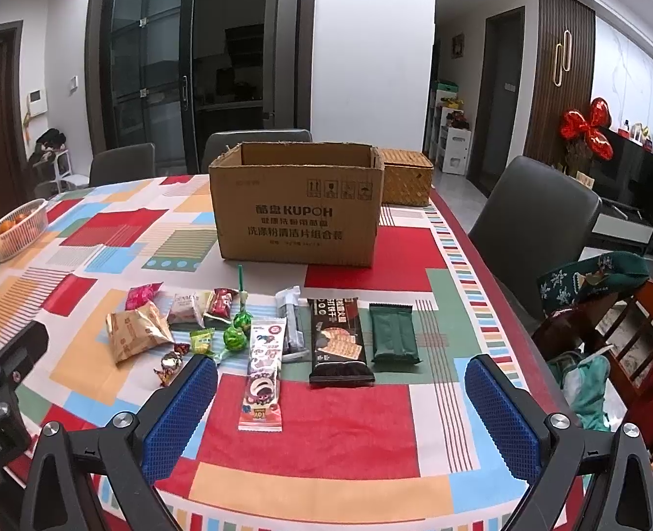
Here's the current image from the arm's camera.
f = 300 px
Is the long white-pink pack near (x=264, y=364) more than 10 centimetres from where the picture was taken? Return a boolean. True
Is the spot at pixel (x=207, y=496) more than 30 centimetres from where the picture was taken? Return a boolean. False
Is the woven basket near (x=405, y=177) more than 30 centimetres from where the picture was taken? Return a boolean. True
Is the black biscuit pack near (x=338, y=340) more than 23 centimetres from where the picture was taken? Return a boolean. True
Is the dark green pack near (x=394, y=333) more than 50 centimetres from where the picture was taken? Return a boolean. False
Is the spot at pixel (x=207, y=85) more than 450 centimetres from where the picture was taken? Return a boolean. False
